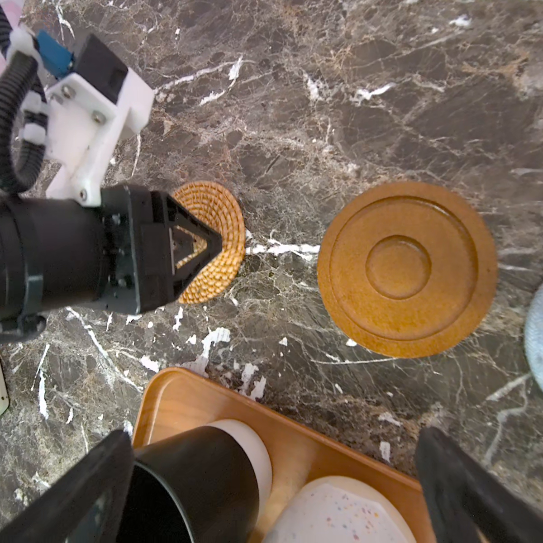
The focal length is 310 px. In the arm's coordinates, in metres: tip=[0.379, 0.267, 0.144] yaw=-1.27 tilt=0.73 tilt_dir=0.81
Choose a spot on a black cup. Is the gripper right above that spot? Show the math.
Black cup: pixel (194, 494)
Going straight down, the gripper lands at: (347, 378)
Error right in the picture ≈ -0.059 m
Error up in the picture ≈ -0.042 m
Picture right, in the arm's axes = (cos(yaw), sin(yaw)) = (cos(-1.27), sin(-1.27)) = (0.296, -0.955)
Picture up, in the arm's axes = (-sin(yaw), cos(yaw)) = (0.955, 0.296)
Move = error right · picture right + error up · picture up = -0.059 · (0.296, -0.955) + (-0.042) · (0.955, 0.296) = (-0.058, 0.044) m
New position = tip + move = (0.379, 0.267) + (-0.058, 0.044) = (0.321, 0.311) m
Distance to move = √((-0.058)² + 0.044²) = 0.073 m
Lined up (within 0.02 m)? 0.073 ≥ 0.02, so no
